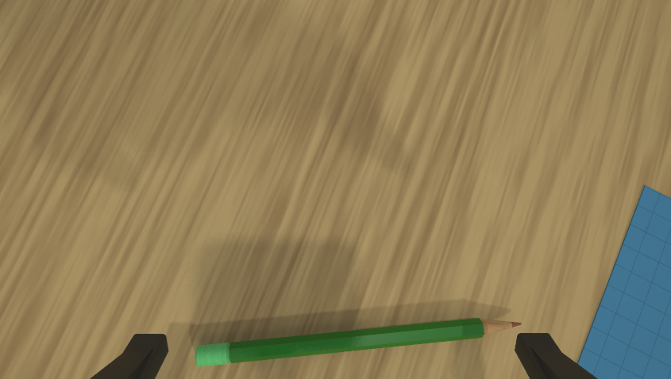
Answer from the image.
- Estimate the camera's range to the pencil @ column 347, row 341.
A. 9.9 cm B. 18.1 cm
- B.
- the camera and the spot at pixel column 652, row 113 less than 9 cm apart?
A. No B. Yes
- A.
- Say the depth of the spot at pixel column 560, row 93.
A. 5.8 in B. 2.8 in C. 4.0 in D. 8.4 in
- D.
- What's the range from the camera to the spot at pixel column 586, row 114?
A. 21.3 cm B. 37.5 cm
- A.
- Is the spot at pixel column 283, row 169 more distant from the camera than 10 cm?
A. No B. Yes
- B.
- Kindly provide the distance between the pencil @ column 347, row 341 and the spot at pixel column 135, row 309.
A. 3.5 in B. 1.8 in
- A.
